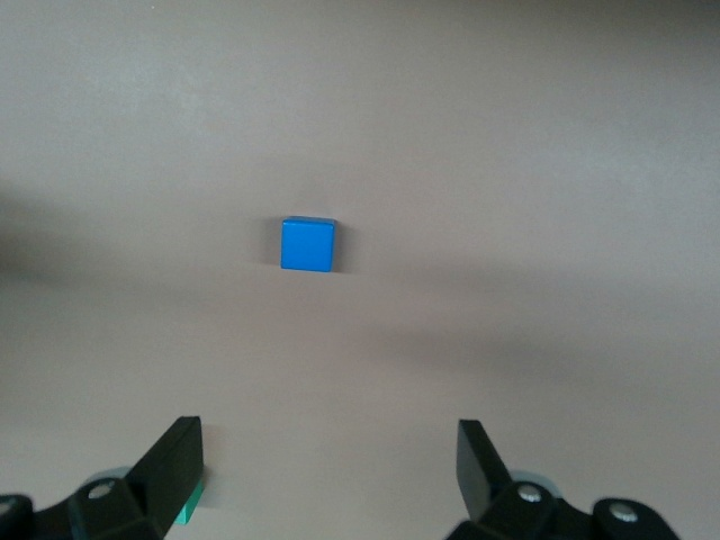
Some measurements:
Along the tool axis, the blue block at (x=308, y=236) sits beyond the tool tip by 27.6cm.
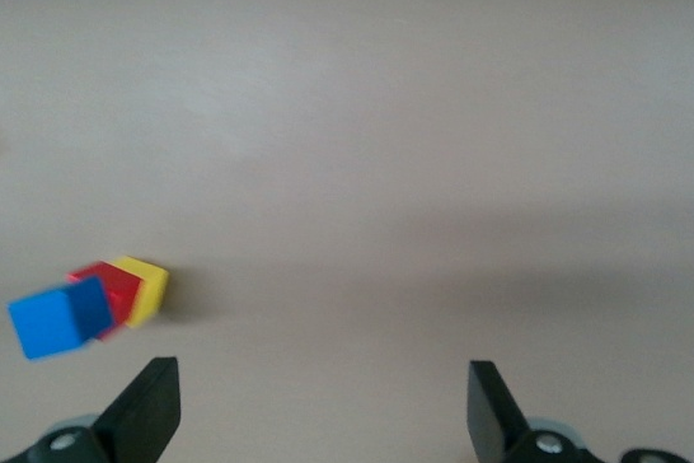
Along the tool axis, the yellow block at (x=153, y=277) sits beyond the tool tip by 33.4cm.
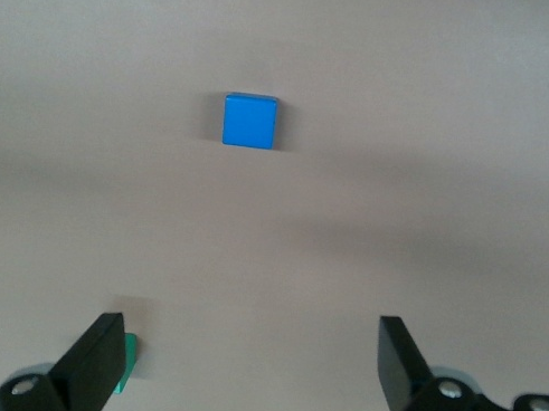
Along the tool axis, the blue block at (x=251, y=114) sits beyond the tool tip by 27.6cm.
